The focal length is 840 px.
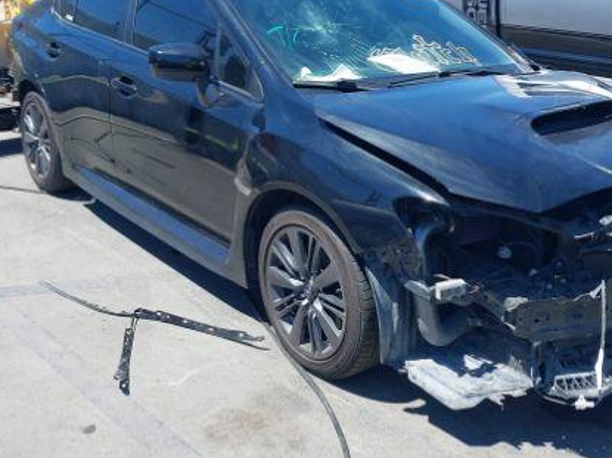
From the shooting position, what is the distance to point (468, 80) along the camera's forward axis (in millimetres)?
3875

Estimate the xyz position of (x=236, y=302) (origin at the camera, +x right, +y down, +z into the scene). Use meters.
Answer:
(-0.36, 0.38, 4.39)

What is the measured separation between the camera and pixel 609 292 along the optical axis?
3.04 metres

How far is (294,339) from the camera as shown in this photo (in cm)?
370

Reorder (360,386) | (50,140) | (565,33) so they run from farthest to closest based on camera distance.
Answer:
(565,33) → (50,140) → (360,386)

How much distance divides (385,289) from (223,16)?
161cm

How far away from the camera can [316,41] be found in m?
3.94

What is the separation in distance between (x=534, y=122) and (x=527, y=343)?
89cm

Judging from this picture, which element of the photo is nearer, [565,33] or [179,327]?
[179,327]

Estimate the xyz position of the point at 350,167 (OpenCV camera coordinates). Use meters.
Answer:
(0.17, -0.24, 3.20)

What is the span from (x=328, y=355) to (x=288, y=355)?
0.33 m

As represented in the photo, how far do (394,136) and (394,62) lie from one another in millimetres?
925

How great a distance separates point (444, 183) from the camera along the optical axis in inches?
118

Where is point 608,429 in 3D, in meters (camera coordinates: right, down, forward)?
(1.19, 0.79, 3.30)

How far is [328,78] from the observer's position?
371cm

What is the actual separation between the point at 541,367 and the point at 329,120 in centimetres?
125

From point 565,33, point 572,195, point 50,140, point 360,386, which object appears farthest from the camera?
point 565,33

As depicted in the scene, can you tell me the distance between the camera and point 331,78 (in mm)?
3718

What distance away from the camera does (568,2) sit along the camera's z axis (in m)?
7.45

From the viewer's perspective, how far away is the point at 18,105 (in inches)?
254

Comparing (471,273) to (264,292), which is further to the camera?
(264,292)

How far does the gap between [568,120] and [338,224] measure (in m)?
1.09

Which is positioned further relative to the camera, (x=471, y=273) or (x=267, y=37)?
(x=267, y=37)
